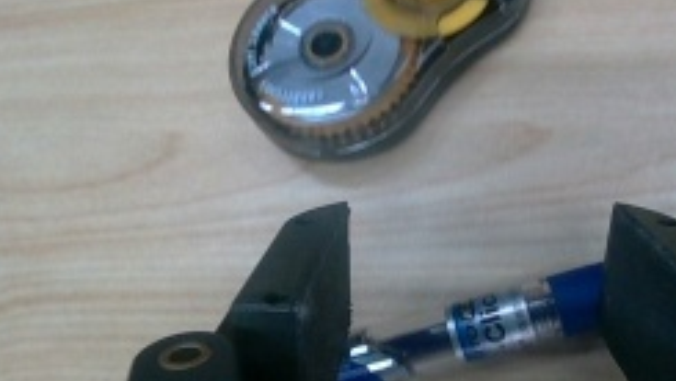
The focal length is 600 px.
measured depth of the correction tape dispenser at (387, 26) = 0.138 meters
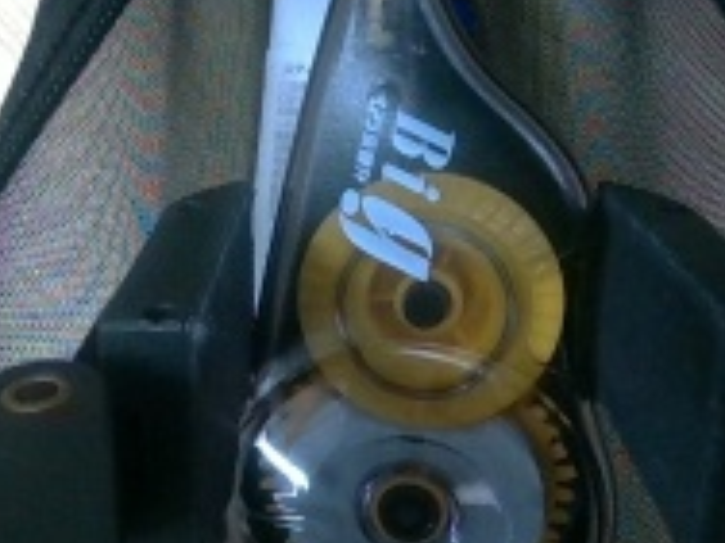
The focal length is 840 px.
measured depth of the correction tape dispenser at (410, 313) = 0.096 meters
